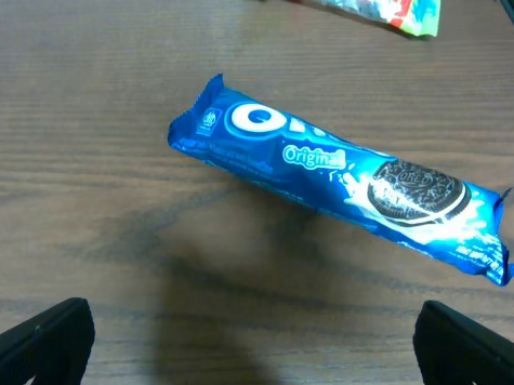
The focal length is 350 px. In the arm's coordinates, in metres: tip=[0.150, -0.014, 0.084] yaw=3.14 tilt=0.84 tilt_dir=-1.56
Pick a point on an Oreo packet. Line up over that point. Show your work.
Oreo packet: at (436, 214)
Where the gripper would land: (251, 329)
Offset right in the picture ≈ 0.088 m
Offset up in the picture ≈ 0.050 m
Picture right, in the arm's axes = (cos(yaw), sin(yaw)) = (cos(3.14), sin(3.14)) = (-1.000, 0.002)
Picture up, in the arm's axes = (-sin(yaw), cos(yaw)) = (-0.002, -1.000)
Move = offset right × picture right + offset up × picture up = 0.088 × (-1.000, 0.002) + 0.050 × (-0.002, -1.000) = (-0.088, -0.050) m
New position = tip + move = (0.150, -0.014) + (-0.088, -0.050) = (0.062, -0.064) m
Distance to move = √((-0.088)² + (-0.050)²) = 0.101 m
Lined up already (within 0.02 m)? 0.101 ≥ 0.02, so no
